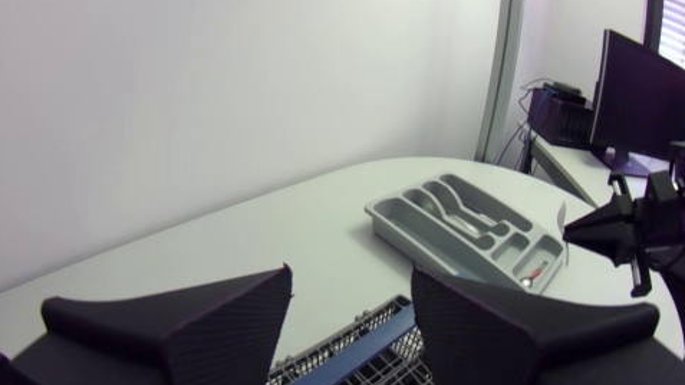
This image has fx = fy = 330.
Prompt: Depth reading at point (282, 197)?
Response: Depth: 30.0 in.

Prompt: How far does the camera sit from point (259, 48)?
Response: Point (259, 48) sits about 24.4 in away.

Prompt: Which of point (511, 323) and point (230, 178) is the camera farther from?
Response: Point (230, 178) is further.

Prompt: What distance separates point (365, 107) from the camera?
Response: That's 34.8 in.

